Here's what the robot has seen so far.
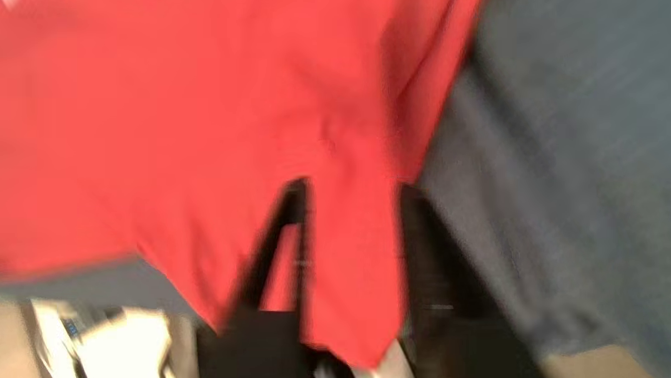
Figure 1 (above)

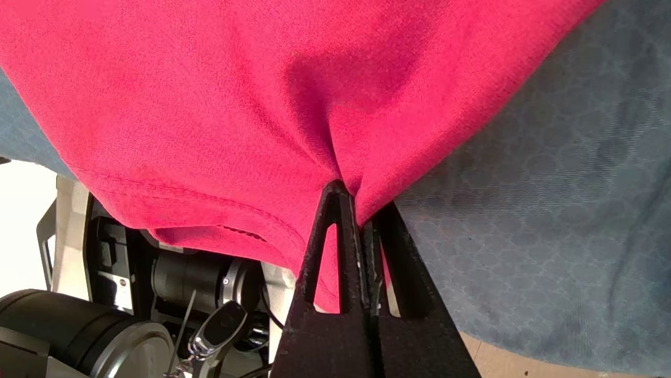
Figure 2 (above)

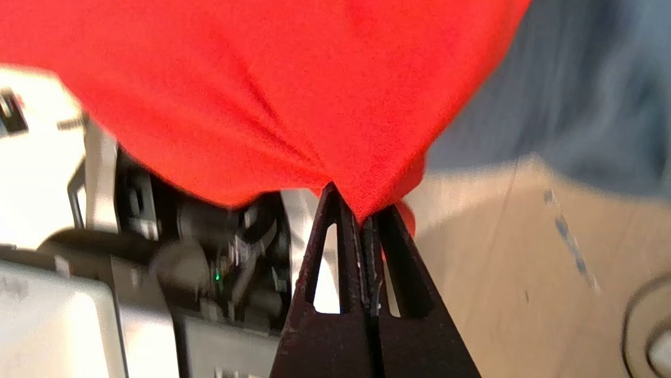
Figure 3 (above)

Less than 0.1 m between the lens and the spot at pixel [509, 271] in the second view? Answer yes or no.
no

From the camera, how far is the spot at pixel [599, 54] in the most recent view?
The spot at pixel [599, 54] in the most recent view sits about 0.155 m away.

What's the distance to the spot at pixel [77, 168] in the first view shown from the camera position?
About 0.265 m.

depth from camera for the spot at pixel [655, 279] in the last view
About 0.787 m.

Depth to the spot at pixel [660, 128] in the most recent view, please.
Looks like 0.162 m.

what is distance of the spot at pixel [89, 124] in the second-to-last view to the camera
Somewhere near 0.151 m.

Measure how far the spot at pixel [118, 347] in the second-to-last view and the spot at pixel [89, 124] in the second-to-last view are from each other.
approx 0.318 m

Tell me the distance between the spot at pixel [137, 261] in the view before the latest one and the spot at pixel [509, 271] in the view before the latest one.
About 0.659 m.

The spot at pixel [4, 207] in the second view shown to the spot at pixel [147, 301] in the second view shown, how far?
Straight line: 0.638 m.

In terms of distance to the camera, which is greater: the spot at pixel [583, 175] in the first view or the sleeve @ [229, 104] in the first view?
The sleeve @ [229, 104] in the first view is further away.

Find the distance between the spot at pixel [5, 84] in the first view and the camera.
I'd say 0.271 m.

